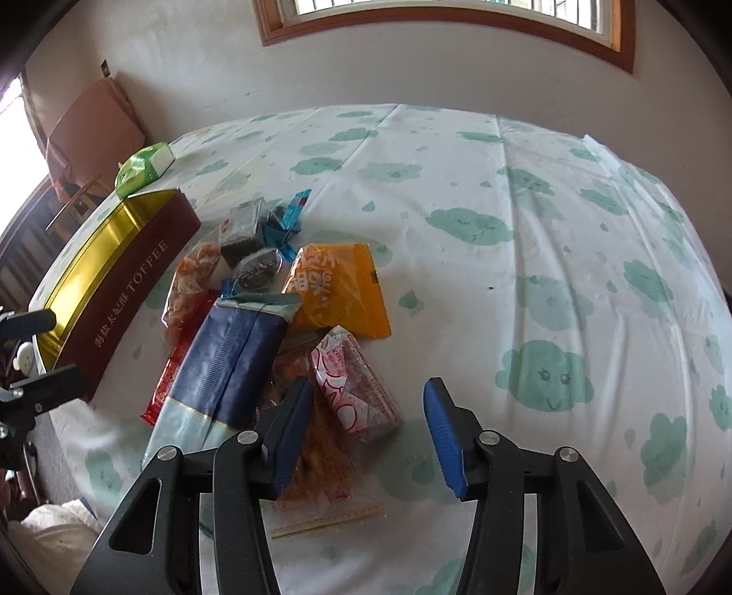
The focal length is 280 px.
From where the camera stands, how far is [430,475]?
111 mm

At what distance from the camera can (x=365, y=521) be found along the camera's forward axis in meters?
0.099

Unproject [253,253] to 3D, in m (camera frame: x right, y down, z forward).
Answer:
(-0.078, -0.039, 0.181)

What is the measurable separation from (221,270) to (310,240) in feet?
0.241

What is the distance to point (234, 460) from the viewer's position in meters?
0.061

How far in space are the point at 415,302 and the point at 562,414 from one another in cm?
11.3

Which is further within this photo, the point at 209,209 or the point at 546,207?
the point at 209,209

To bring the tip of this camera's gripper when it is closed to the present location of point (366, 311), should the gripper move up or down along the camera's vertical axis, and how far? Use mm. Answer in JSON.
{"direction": "up", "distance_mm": 36}

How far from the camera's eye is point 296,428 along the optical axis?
83mm

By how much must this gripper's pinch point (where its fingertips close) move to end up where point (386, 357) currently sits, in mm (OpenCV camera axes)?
(10, -11, 21)

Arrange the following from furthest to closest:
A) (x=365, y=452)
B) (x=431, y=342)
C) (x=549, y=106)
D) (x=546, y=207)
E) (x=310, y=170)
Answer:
(x=549, y=106) > (x=310, y=170) > (x=546, y=207) > (x=431, y=342) > (x=365, y=452)

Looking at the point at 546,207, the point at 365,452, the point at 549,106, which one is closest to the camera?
the point at 365,452

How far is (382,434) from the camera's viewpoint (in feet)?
0.337

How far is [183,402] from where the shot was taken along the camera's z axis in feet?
0.320

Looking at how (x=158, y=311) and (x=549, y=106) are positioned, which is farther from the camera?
(x=549, y=106)

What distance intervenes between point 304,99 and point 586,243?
1323 millimetres

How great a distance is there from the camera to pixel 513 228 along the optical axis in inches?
8.58

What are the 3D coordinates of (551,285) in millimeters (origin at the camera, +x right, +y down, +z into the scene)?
(136, -18, 176)

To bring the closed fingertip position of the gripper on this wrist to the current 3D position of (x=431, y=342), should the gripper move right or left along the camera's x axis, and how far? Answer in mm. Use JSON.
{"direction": "right", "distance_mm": 35}

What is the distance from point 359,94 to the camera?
936 mm

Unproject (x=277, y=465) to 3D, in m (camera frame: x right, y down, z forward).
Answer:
(-0.024, 0.041, 0.064)

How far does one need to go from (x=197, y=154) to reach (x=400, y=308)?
532 mm

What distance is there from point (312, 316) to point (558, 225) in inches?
9.77

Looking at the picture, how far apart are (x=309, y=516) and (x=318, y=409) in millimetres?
51

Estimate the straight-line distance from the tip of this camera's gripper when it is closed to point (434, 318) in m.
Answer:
0.062

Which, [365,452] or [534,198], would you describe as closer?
[365,452]

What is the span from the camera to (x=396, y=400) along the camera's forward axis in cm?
13.6
